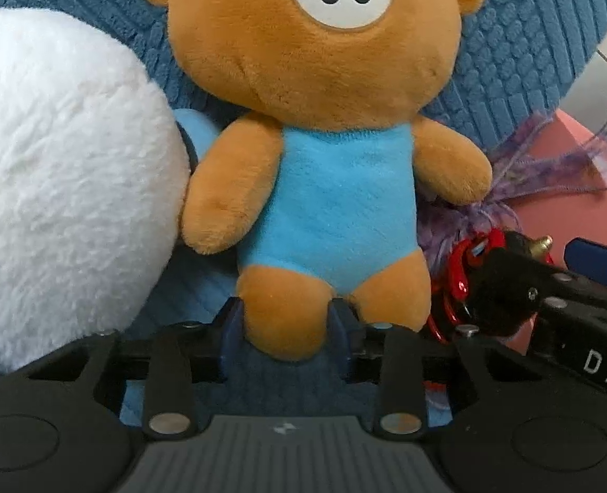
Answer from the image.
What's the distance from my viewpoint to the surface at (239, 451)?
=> about 56 mm
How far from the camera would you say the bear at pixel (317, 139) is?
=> about 150 mm
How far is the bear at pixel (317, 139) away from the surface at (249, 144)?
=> about 27 mm
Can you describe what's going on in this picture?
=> A dark gripper has its two jaws around one leg of an orange-brown plush toy with a light blue outfit, which lies on a blue textured fabric. A fluffy white object sits on the left, and on the right there is some sheer purple material, a pink surface and a dark device with red wiring.
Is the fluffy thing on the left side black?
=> No, it is white.
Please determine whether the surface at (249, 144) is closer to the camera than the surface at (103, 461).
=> no
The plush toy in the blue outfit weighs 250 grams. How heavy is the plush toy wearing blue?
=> The plush toy weighs 250 grams.
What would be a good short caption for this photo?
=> Gripper at a plush toy's leg
